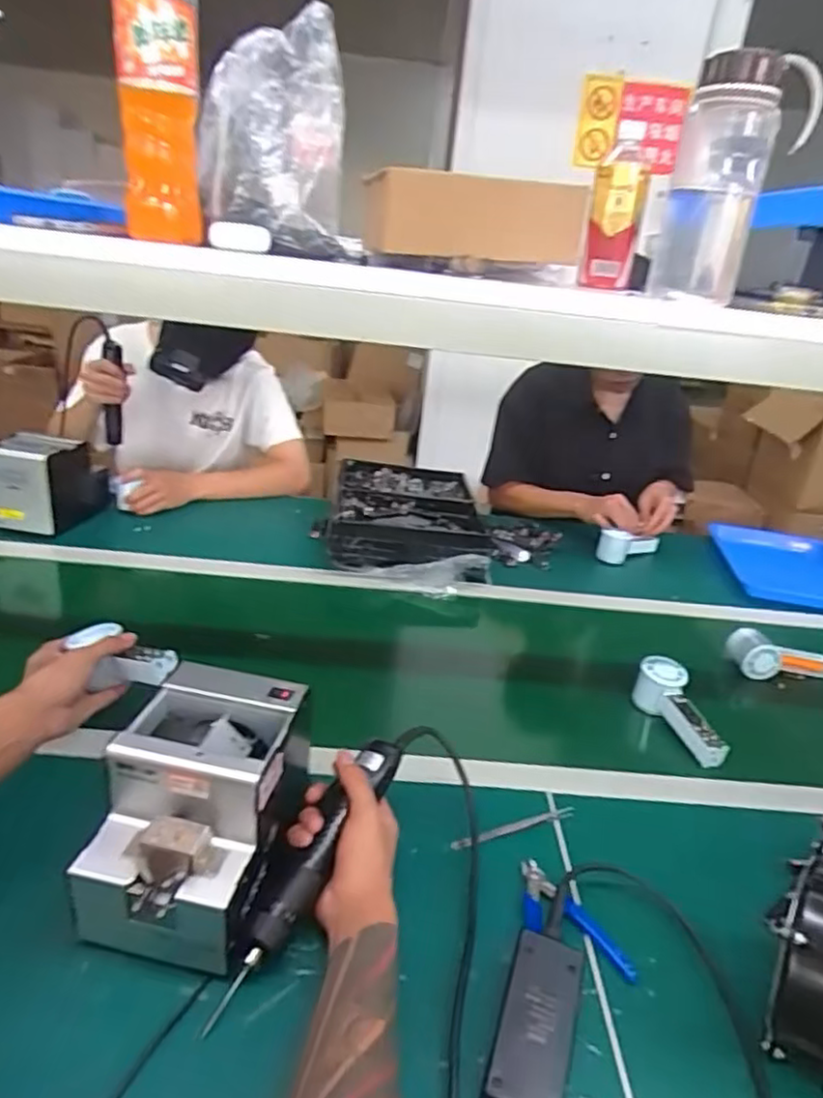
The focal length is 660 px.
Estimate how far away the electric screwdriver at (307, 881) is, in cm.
54.8
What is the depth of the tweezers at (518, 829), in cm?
65.7
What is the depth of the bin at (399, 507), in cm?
131.7
